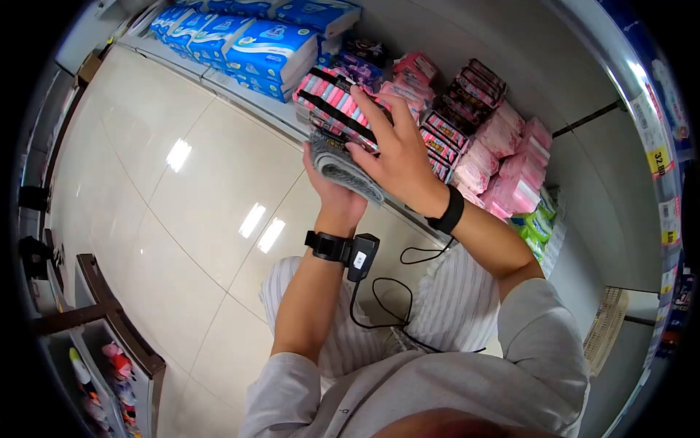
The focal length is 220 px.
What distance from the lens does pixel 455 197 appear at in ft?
0.92

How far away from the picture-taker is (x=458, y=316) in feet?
1.28

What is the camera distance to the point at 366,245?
1.006 ft

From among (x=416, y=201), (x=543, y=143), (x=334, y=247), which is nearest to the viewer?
(x=416, y=201)

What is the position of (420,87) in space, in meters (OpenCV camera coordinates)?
(0.183, -0.390, 0.565)

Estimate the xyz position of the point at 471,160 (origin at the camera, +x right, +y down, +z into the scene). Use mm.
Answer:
(306, -157, 542)

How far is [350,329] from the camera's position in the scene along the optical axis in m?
0.40

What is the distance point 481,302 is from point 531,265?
0.441 feet

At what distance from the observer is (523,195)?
417mm

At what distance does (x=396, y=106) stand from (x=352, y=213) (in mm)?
159

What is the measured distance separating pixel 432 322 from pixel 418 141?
0.37 metres

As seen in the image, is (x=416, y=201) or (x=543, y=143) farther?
(x=543, y=143)

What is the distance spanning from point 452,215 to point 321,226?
0.18 meters

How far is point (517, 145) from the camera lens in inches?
18.24

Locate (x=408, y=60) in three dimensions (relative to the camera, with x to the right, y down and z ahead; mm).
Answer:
(147, -472, 539)

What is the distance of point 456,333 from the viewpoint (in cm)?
39.0

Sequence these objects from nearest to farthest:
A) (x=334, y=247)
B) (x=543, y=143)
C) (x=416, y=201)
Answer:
1. (x=416, y=201)
2. (x=334, y=247)
3. (x=543, y=143)

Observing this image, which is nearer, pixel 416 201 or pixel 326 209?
pixel 416 201

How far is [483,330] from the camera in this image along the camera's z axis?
1.205 feet

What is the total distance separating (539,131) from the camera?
443 millimetres

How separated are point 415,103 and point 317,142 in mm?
384

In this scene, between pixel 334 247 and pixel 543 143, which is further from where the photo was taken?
pixel 543 143

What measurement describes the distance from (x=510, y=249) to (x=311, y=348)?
1.114 feet
